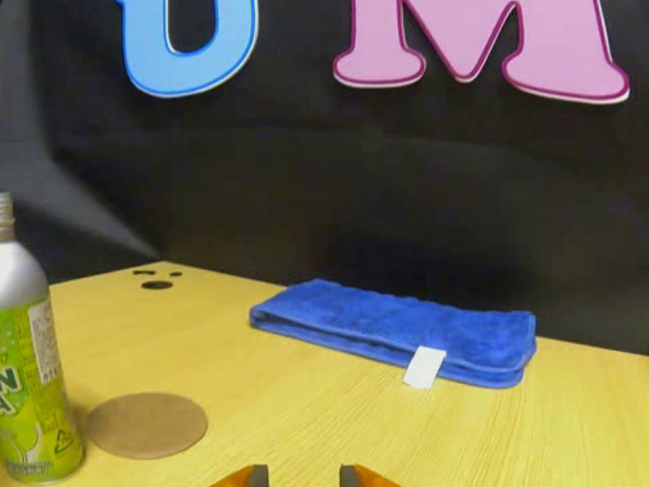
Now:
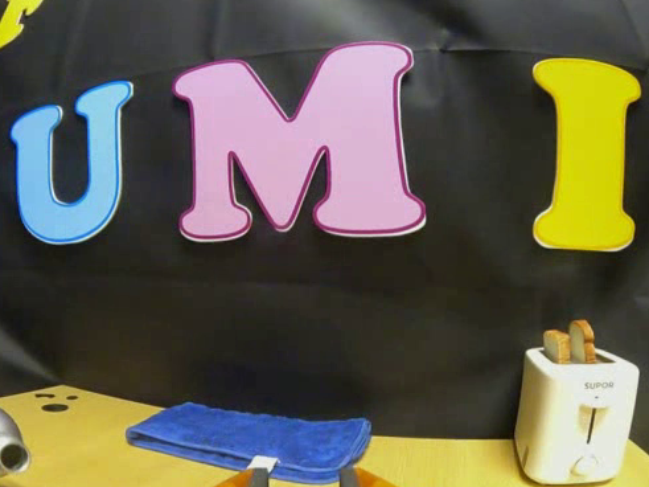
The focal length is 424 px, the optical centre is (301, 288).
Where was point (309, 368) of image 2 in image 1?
[479, 249]
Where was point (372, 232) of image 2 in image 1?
[569, 95]
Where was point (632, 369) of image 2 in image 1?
out of view
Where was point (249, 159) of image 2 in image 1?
[423, 5]
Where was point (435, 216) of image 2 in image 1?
[638, 92]
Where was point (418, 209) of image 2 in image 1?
[621, 80]
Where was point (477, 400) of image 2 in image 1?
[648, 310]
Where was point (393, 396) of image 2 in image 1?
[562, 291]
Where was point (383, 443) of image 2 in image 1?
[550, 347]
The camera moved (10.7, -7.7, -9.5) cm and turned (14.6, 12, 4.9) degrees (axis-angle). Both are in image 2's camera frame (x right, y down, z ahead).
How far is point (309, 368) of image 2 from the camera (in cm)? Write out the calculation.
In image 1: (479, 249)
Lens distortion: too large to triangulate
Estimated depth ~ 65.9 cm
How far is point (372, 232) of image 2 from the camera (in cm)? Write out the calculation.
In image 1: (569, 95)
Lens distortion: too large to triangulate
Estimated depth ~ 58.6 cm
